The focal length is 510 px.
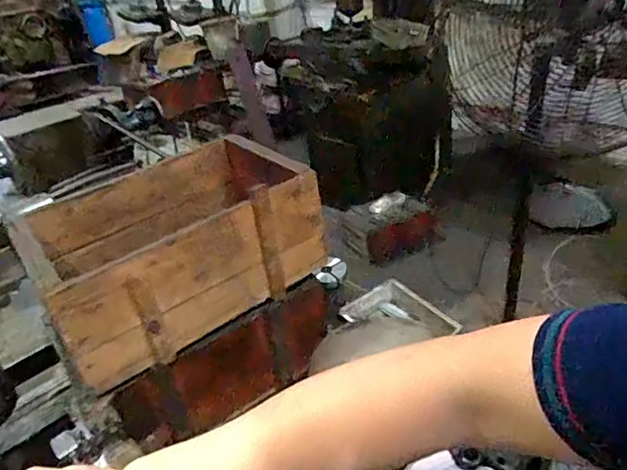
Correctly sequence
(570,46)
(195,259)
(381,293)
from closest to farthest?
1. (195,259)
2. (381,293)
3. (570,46)

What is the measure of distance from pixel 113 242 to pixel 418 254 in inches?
66.94

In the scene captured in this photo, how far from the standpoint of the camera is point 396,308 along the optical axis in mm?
889

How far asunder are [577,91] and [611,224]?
0.643 metres

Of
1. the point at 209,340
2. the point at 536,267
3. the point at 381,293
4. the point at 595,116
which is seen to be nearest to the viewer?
the point at 209,340

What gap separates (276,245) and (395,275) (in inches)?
70.41

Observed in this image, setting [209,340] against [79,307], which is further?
[209,340]

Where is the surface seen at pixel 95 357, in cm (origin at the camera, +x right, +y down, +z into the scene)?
(-24.5, 13.8, 56.9)

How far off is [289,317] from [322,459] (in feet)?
1.417

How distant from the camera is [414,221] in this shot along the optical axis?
235.7cm

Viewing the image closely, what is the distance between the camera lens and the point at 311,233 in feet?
2.341

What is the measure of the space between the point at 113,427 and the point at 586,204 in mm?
2158

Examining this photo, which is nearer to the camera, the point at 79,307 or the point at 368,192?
the point at 79,307

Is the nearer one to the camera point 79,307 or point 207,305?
point 79,307

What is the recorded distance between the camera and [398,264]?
7.722 ft

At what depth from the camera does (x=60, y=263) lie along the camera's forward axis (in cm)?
72.2

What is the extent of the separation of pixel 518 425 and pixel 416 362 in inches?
2.45

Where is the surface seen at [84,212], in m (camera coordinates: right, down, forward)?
(-0.338, -0.034, 0.743)

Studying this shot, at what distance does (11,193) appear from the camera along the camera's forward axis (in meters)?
1.229

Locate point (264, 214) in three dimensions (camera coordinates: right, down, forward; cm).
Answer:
(-6.3, -2.7, 65.0)

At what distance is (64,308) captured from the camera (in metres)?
0.523

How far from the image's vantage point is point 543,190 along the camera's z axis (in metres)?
2.193

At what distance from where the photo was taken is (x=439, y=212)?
2442mm
